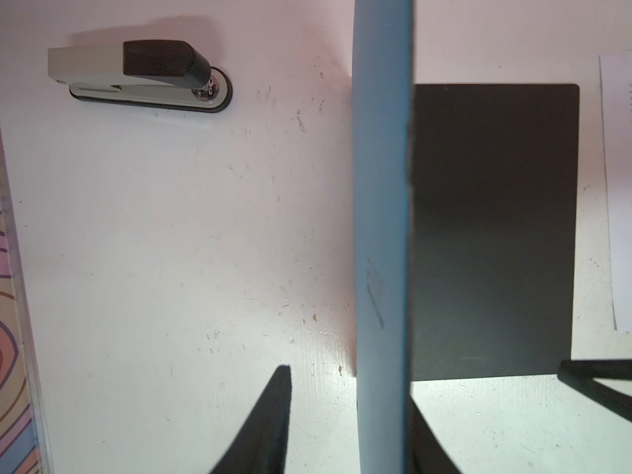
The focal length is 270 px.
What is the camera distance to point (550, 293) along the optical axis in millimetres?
289

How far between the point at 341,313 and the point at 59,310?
30.2cm

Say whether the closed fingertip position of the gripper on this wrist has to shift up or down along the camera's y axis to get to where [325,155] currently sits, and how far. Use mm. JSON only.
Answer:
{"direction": "up", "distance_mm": 132}

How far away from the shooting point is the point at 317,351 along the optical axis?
0.30m

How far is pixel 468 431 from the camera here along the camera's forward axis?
0.30 metres

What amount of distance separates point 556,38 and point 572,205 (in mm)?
173

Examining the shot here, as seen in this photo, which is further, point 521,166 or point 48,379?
point 48,379

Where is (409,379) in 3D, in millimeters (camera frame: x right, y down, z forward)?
(23, 33, 65)

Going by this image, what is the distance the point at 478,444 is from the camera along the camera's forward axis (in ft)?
1.00

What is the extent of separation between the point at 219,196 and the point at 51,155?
174 mm

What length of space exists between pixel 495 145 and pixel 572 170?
3.64 inches

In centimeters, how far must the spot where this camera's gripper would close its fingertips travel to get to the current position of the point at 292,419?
25.5

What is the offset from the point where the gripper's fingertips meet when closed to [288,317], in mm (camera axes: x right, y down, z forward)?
(-34, 34, 201)

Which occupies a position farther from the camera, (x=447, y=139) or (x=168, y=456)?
(x=168, y=456)

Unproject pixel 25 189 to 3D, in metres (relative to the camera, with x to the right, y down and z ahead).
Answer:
(-0.301, -0.046, 0.291)

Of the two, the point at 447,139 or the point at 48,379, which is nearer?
the point at 447,139

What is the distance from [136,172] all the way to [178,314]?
0.15 metres

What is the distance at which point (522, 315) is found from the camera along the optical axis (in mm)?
291

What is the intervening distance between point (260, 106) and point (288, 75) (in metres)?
0.04

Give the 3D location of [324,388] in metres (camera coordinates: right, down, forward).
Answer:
(0.010, 0.160, 0.300)

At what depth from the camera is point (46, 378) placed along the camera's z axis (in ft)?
1.00

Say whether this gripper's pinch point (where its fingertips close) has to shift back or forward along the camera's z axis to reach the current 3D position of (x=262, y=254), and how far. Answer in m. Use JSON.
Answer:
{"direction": "forward", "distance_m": 0.197}

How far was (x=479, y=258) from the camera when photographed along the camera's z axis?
0.29 metres

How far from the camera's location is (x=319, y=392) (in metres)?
0.30

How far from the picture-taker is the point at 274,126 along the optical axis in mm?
284
